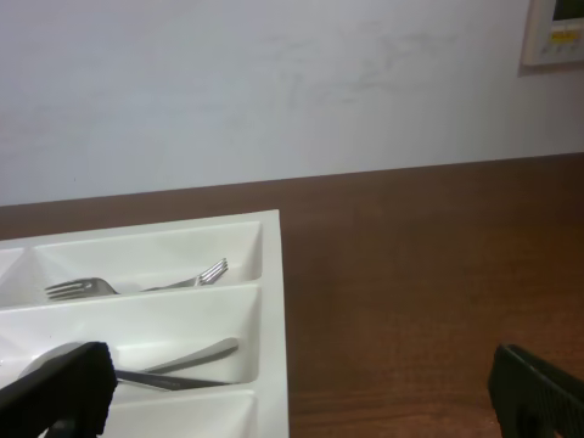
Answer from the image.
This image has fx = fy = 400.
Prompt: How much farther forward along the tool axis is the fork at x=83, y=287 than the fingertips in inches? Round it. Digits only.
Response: 10

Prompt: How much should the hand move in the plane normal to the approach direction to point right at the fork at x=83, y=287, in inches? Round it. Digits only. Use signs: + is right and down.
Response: (-8, 6)

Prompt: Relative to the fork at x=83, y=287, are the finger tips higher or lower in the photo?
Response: lower

